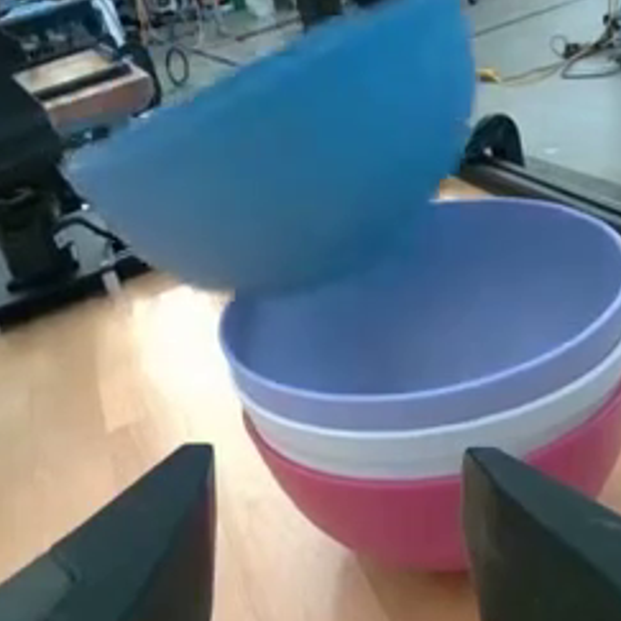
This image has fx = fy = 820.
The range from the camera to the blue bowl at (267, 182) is 24.1 cm.
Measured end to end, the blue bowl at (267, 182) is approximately 12.3 cm.
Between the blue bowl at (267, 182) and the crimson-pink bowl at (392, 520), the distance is 11.3 cm.
